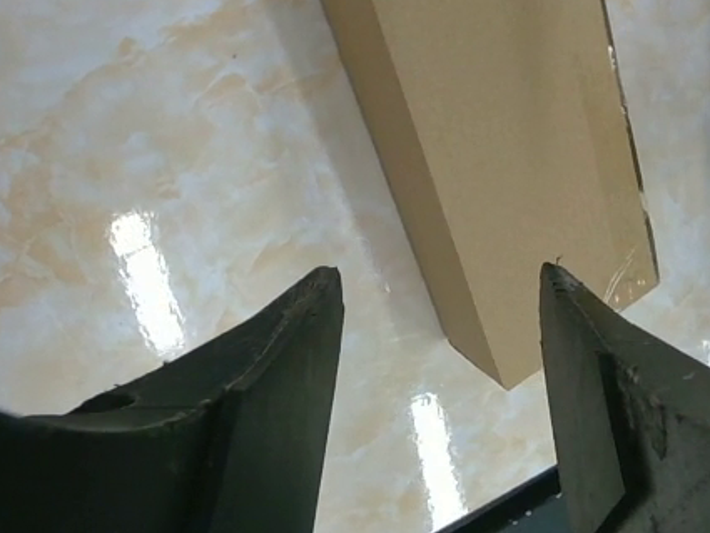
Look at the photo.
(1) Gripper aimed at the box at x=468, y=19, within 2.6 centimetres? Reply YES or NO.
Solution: YES
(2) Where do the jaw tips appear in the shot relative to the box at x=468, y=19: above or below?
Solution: below
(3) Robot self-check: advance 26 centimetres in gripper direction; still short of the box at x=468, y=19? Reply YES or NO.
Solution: NO
